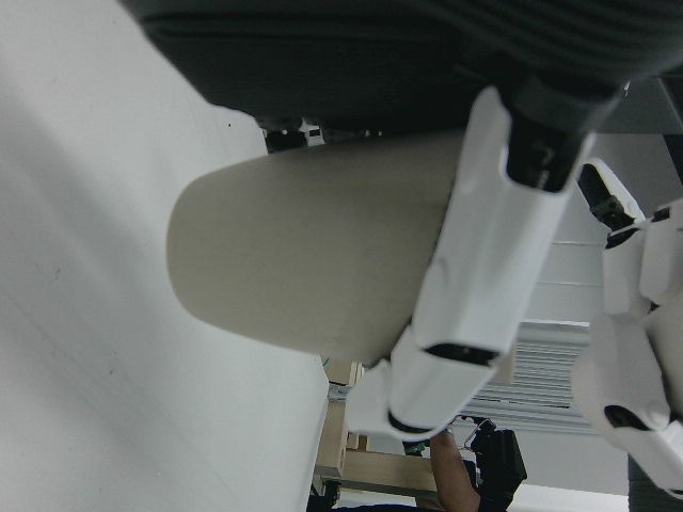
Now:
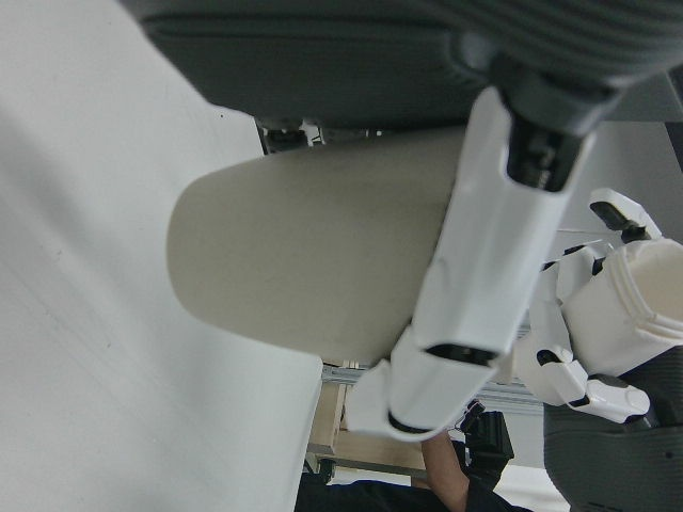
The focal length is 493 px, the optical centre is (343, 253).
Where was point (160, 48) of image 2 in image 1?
on the gripper
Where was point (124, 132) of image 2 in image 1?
[129, 141]
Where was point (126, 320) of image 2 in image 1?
[130, 344]
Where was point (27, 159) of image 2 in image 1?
[23, 169]
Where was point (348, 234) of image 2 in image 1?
moved
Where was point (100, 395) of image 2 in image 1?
[102, 427]
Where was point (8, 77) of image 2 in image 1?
[2, 78]
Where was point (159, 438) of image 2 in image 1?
[164, 471]
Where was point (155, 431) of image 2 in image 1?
[160, 463]
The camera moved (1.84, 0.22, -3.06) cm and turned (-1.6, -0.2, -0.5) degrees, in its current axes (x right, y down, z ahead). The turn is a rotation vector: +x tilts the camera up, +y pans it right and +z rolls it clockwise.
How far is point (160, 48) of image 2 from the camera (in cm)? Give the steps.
Match in image 1: it moves with the camera, so can't triangulate
Depth by eye ≈ 8.0 cm
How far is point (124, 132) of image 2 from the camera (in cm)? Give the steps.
Match in image 1: (129, 141)
Lens distortion: small
With the camera's turn undone = (129, 141) rotated by (1.6, 0.2, 0.5) degrees = (131, 125)
Shift in x = 131 - 124 = 7 px, too small to triangulate
Depth by eye ≈ 39.8 cm
